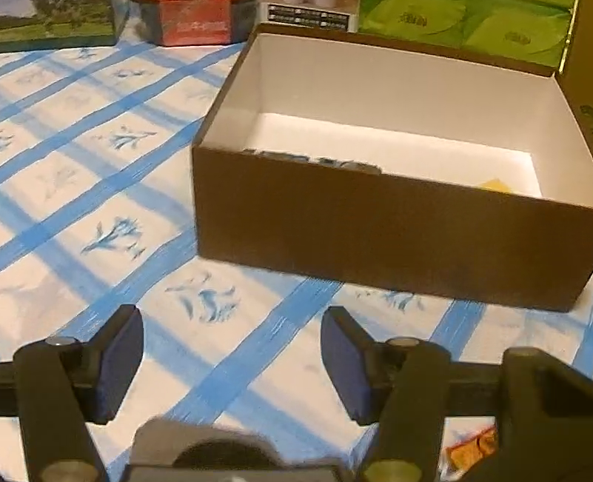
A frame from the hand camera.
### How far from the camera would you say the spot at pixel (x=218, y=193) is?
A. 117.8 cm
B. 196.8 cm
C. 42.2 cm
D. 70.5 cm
C

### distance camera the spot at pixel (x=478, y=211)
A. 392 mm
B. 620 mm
A

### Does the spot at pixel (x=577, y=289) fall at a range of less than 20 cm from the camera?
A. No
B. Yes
A

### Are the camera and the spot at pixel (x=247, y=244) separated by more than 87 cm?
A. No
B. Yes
A

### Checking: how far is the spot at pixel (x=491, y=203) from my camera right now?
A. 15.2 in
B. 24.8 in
A

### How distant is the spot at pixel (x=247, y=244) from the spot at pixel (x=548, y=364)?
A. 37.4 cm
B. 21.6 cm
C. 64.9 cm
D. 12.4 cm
A

